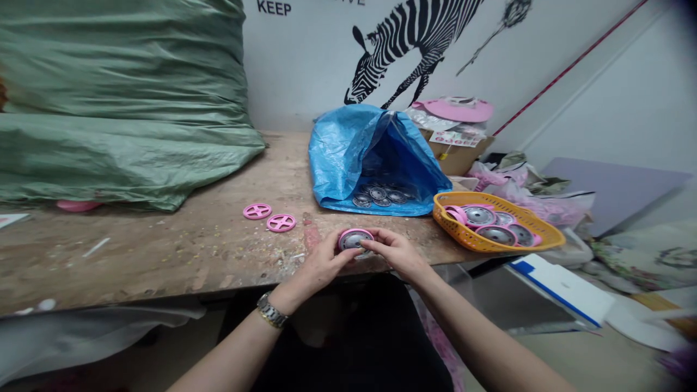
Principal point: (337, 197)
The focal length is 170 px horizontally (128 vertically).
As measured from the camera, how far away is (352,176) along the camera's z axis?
0.499 m

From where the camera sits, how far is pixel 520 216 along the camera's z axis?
1.507ft

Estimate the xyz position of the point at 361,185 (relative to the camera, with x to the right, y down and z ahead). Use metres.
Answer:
(0.080, -0.056, 0.590)

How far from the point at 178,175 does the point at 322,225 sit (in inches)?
18.07

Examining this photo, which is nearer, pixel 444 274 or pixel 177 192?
pixel 177 192

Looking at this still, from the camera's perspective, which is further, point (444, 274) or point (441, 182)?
point (444, 274)

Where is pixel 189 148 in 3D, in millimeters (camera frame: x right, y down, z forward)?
(-458, -204, 532)

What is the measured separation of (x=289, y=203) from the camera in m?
0.498

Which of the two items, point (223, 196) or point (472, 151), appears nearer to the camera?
point (223, 196)

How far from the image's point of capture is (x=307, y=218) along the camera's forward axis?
454 mm

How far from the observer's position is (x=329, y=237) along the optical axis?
28.9 cm

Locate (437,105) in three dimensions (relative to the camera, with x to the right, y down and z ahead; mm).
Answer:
(568, -705, 994)

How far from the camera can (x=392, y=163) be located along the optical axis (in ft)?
2.186

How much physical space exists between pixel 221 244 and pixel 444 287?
1.331ft

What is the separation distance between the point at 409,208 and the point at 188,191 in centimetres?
63.2

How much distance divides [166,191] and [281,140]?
2.451 feet

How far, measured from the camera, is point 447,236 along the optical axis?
0.438m

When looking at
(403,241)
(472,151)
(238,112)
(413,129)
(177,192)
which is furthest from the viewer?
(472,151)

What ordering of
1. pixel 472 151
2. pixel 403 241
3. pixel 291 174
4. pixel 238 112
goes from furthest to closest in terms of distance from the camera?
pixel 472 151
pixel 238 112
pixel 291 174
pixel 403 241

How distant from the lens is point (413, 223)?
47.9cm

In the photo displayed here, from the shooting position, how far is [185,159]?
51.8 cm

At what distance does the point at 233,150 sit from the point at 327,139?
0.360m

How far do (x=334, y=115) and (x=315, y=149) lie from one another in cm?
25.7
